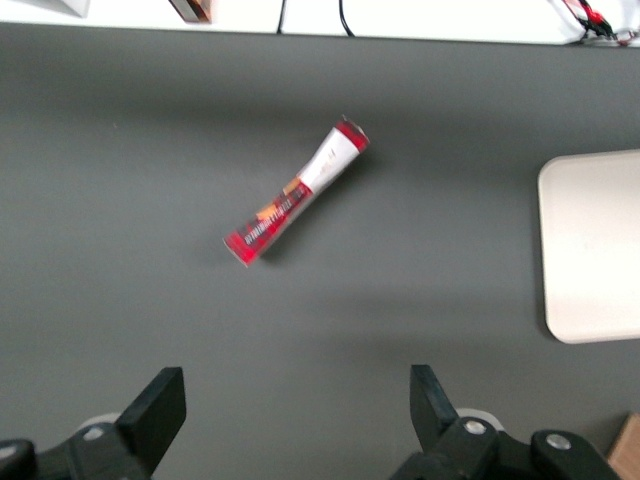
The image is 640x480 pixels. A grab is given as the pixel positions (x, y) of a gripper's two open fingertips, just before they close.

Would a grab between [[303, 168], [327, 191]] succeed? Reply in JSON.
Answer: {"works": true}

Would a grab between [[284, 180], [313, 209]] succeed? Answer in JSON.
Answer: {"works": true}

